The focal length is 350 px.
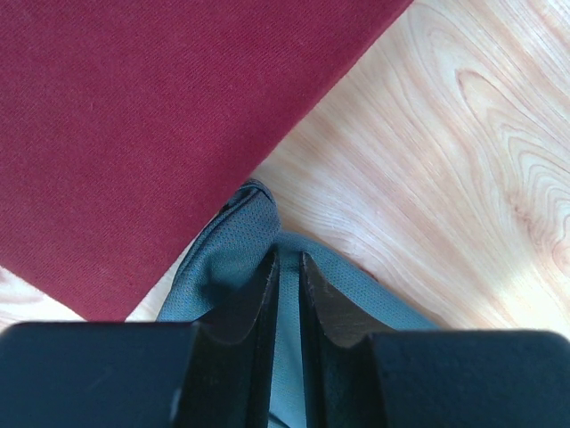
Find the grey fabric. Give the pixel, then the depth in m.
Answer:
(223, 259), 0.139 m

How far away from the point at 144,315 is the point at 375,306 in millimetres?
107

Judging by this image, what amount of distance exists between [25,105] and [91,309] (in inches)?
2.64

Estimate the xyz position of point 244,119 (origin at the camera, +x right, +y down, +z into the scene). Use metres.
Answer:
(-0.013, -0.027, 0.096)

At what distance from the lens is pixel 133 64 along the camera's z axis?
0.292 ft

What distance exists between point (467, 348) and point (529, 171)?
0.15 m

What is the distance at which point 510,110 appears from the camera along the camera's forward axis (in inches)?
5.46

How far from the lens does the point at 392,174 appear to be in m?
0.14

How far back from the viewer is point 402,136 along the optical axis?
13.9 cm

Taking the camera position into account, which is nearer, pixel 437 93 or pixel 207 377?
pixel 207 377

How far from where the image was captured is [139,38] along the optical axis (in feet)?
0.29

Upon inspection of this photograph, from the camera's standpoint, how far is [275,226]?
142mm

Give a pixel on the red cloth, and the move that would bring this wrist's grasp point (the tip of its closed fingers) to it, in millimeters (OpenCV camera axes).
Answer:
(134, 117), offset (-41, -47, -56)

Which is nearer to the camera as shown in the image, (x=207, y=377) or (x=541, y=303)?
(x=207, y=377)

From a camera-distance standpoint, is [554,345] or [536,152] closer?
[554,345]

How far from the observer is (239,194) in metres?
0.14

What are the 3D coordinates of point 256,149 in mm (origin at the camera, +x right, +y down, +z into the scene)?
(-10, -19, 100)

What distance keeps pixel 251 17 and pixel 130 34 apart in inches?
1.22

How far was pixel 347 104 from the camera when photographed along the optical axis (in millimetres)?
133
